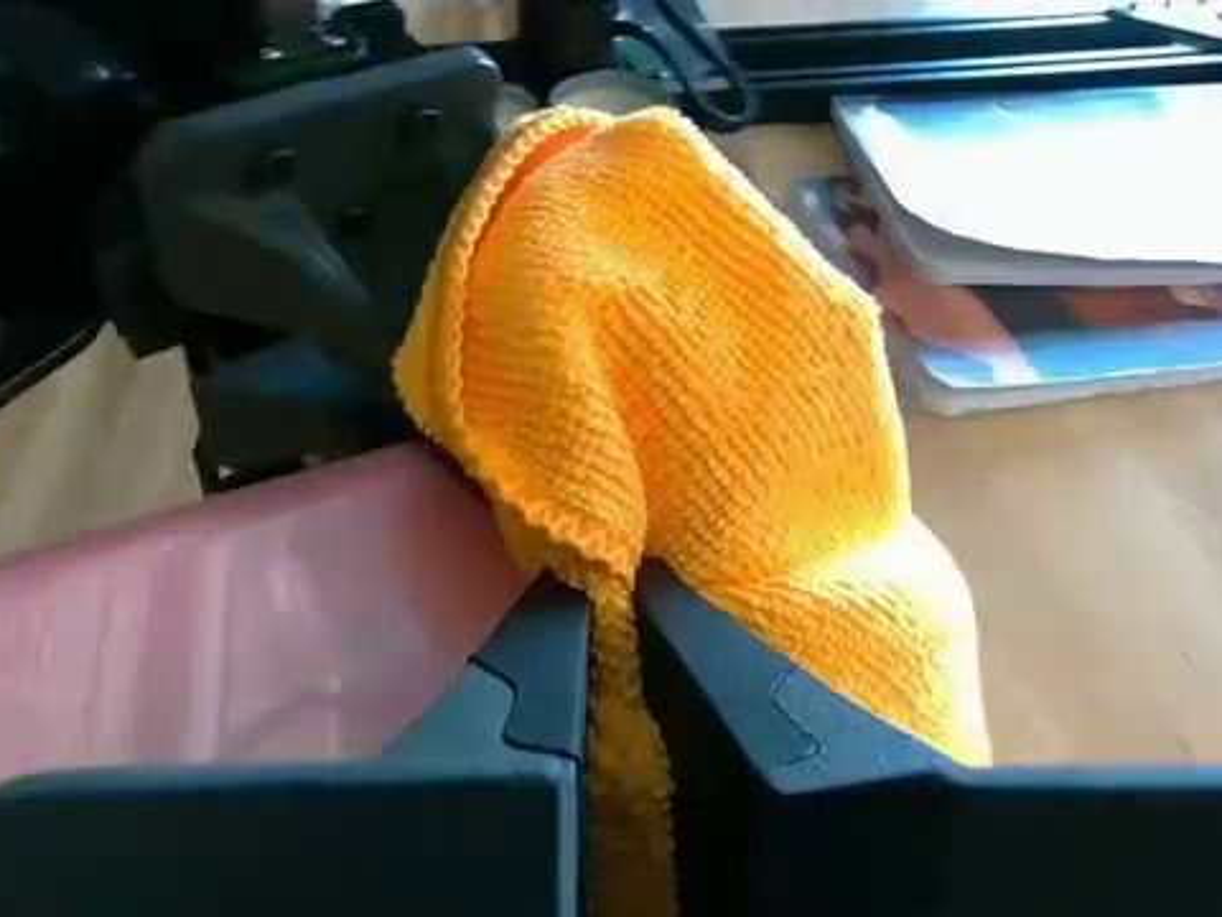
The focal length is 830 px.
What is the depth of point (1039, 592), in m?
0.250
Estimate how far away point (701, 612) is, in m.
0.087
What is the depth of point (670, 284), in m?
0.104
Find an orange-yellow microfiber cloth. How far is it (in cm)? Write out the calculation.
Position in the image: (642, 378)
Opposite edges: (513, 548), (894, 405)
Apparent span = √((894 − 513)² + (548 − 405)²) = 407 px
Actual span ≈ 5.2 cm
Distance = focal length × actual span ÷ apparent span = 830 × 5.2 ÷ 407 = 10.6 cm
